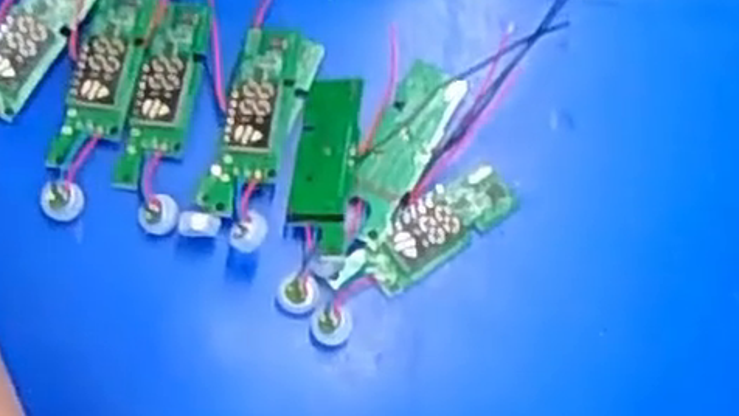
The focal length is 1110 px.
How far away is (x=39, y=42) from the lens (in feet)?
0.752

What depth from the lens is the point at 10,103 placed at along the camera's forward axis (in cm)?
22.7

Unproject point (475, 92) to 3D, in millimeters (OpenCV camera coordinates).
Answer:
(23, -24, 239)

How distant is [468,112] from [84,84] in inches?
3.13

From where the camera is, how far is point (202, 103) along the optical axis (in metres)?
0.230

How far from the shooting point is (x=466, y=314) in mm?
233

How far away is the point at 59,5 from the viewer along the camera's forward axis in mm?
233

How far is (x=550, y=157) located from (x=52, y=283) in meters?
0.106

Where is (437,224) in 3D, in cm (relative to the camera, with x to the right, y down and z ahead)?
(1.4, 0.3, 22.4)

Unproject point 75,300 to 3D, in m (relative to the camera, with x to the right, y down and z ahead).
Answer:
(-0.060, 0.019, 0.223)

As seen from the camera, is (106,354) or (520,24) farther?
(520,24)

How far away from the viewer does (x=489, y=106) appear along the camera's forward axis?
0.238 metres

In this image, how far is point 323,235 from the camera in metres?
0.217

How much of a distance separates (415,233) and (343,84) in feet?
0.117

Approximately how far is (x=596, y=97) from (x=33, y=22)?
0.121 metres

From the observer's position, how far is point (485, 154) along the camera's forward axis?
0.763ft

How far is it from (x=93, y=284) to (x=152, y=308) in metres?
0.013

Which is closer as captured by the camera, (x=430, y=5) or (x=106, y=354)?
(x=106, y=354)

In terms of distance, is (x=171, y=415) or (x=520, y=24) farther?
(x=520, y=24)

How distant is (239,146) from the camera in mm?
222

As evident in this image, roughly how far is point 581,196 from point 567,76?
1.07 inches
